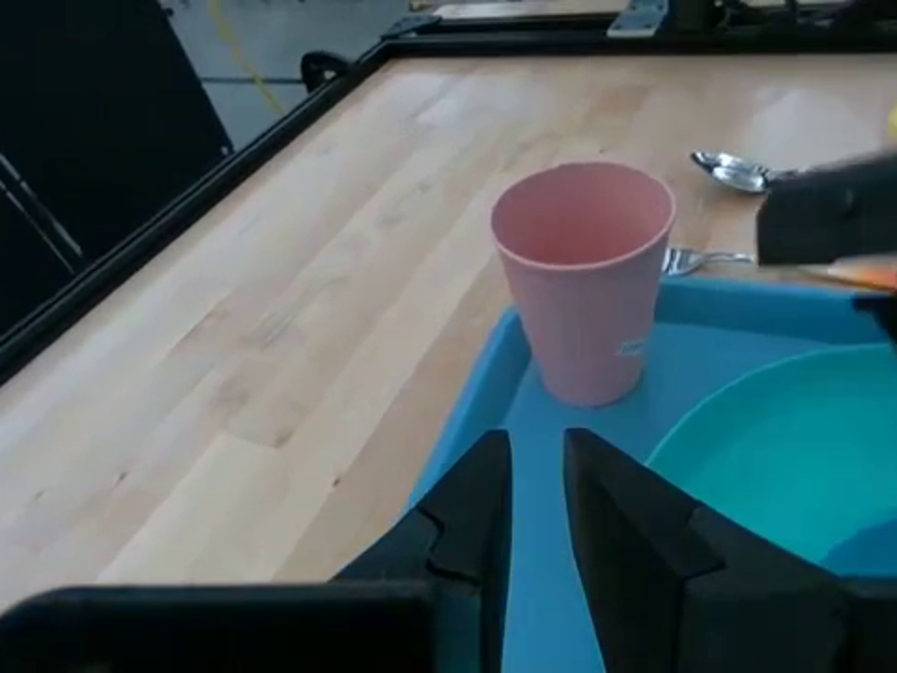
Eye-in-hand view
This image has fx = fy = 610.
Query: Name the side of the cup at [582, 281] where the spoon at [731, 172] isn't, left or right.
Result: Left
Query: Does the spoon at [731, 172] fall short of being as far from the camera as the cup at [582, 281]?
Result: No
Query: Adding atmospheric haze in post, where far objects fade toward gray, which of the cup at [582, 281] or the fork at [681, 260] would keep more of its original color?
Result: The cup
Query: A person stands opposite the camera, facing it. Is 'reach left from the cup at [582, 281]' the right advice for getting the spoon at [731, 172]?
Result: Yes
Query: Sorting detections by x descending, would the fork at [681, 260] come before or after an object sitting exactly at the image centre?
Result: Before
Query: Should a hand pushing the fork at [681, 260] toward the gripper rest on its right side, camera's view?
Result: Yes
